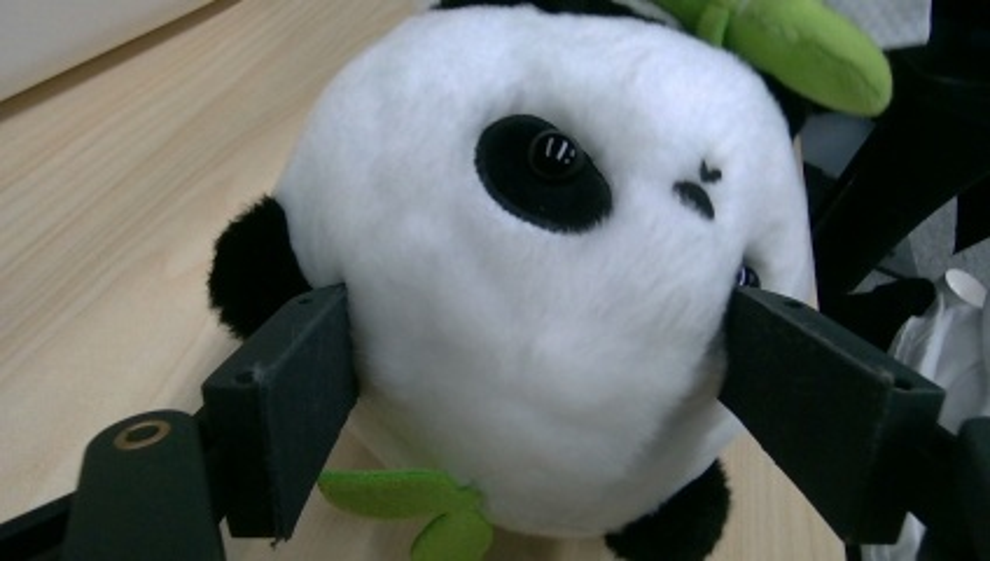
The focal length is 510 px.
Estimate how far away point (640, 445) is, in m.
0.09
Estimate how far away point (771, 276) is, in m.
0.10
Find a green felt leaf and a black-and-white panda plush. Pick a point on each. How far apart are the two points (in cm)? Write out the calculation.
Green felt leaf: at (372, 494), depth ≈ 9.1 cm
Black-and-white panda plush: at (540, 192), depth ≈ 8.2 cm
Difference across the image ≈ 6.1 cm
Depth difference = 9.1 - 8.2 = 0.9 cm
Total distance = √(difference across the image² + depth difference²) = √(6.1² + 0.9²) = 6.2 cm
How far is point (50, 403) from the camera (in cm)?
14.3
